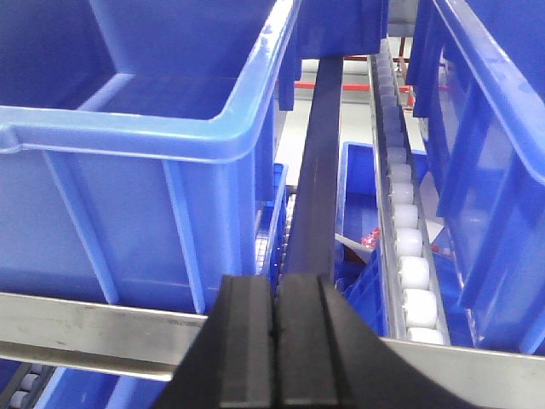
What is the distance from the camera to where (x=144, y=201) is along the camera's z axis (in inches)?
9.64

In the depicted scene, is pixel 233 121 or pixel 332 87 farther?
pixel 332 87

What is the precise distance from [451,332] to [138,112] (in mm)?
469

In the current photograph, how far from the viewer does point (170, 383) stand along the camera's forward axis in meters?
0.072

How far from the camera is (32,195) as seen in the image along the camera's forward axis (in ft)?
0.831

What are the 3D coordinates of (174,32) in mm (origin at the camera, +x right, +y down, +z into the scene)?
(-142, -232, 621)

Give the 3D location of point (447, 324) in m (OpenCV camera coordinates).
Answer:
(0.133, 0.101, 0.322)

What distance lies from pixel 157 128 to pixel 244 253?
0.121 meters

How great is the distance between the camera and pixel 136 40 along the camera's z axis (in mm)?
640

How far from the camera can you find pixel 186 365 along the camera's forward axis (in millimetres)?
78

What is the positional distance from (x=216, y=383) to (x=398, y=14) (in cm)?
106.2

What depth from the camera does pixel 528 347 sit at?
0.884 ft

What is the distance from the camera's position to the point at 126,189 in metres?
0.241

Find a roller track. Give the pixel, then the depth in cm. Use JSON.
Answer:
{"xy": [409, 247], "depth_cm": 37.7}

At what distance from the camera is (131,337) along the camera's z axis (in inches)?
12.94

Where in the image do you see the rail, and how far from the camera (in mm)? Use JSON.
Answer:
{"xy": [94, 328], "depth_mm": 327}

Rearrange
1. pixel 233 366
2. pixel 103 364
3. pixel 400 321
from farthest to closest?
pixel 103 364, pixel 400 321, pixel 233 366

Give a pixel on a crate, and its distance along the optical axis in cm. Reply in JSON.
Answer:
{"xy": [136, 129], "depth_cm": 20.0}

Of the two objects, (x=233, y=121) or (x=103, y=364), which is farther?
(x=103, y=364)

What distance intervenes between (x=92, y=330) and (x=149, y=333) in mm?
45
